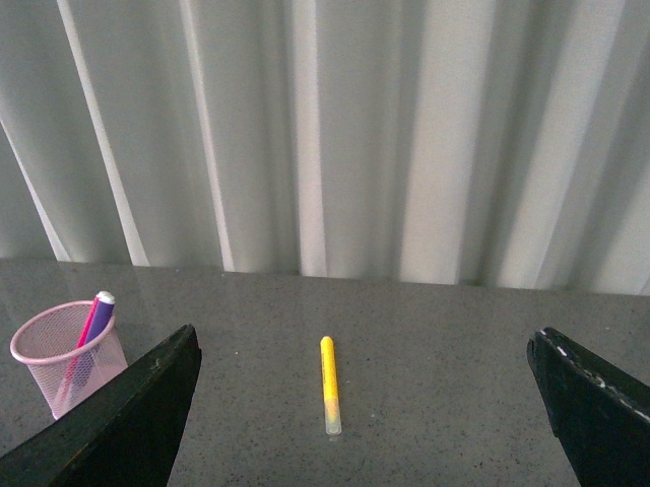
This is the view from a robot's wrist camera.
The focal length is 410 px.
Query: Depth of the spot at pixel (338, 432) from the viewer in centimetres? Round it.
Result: 40
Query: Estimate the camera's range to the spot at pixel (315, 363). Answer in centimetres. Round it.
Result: 48
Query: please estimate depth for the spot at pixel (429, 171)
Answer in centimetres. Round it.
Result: 55
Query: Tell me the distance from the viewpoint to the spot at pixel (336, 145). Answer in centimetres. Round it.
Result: 54
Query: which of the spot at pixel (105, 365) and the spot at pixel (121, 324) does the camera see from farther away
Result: spot at pixel (121, 324)
